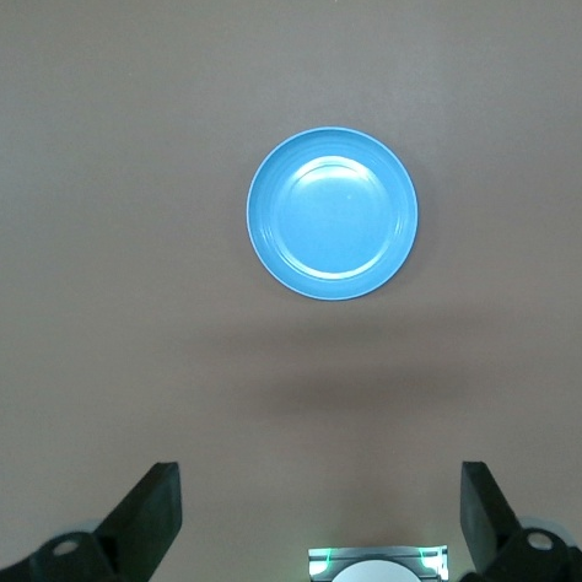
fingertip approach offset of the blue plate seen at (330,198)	41 cm.
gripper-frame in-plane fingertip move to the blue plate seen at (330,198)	Left 2 cm; up 14 cm.
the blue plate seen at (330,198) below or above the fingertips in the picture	Above.
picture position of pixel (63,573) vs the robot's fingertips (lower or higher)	Lower.
